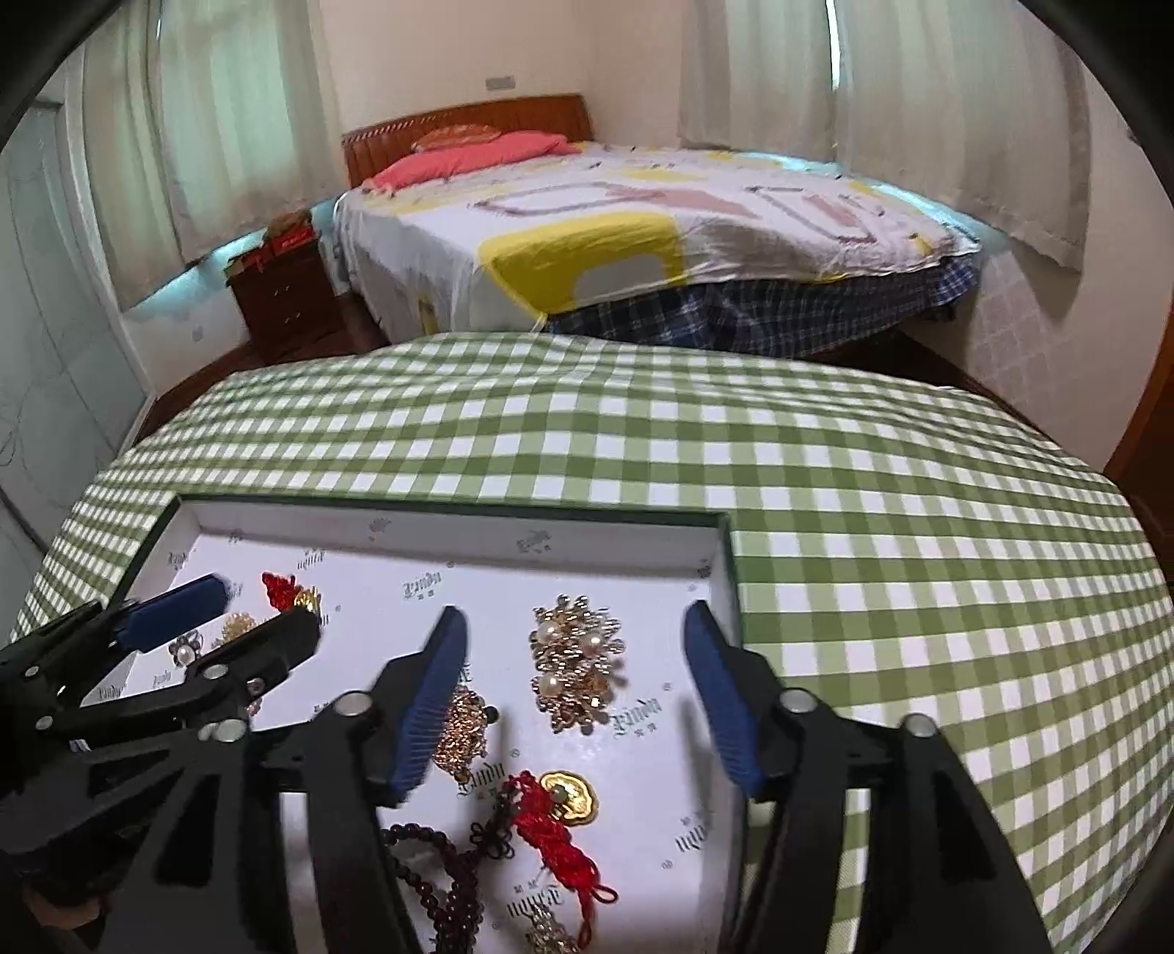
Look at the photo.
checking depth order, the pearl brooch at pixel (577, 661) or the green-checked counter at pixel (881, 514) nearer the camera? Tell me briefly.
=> the pearl brooch
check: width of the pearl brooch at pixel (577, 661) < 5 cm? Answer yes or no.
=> yes
